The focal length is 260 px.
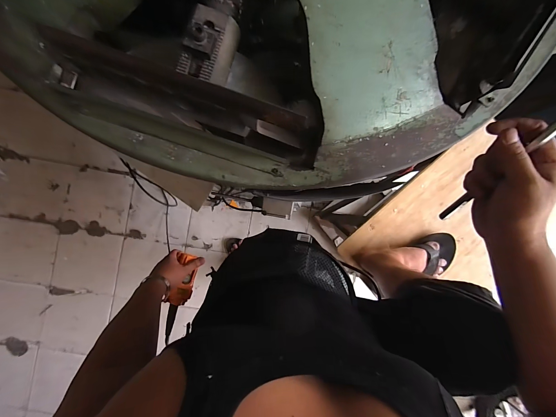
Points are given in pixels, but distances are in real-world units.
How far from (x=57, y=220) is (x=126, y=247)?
0.318m

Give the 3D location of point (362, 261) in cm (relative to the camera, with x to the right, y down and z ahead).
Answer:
(22.8, 14.5, 71.1)

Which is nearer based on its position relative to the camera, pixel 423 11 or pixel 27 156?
pixel 423 11

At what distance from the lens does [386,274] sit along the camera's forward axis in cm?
56.5

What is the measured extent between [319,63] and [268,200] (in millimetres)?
278

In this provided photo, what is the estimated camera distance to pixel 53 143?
1.163 metres

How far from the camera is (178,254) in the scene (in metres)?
0.643

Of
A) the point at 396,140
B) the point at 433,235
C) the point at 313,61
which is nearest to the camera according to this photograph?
the point at 313,61

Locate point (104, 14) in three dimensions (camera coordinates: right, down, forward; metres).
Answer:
(-0.268, -0.298, 0.402)

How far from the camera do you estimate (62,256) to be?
46.83 inches

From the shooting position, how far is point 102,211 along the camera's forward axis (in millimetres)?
1217

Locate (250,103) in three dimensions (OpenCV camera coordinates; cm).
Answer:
(-3.9, -14.5, 36.1)

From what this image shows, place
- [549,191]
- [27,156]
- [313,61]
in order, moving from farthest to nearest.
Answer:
[27,156] → [313,61] → [549,191]

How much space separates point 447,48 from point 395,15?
188 millimetres

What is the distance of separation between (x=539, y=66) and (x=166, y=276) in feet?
2.696

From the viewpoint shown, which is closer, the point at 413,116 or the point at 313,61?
the point at 313,61

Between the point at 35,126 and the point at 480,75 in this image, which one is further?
the point at 35,126

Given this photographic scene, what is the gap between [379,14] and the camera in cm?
39.1

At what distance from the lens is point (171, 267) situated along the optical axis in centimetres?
59.2

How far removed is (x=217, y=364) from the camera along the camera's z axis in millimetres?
194

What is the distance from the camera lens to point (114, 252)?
1228 mm

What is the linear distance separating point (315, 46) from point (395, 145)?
207 millimetres

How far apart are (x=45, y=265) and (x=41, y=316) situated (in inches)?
9.24
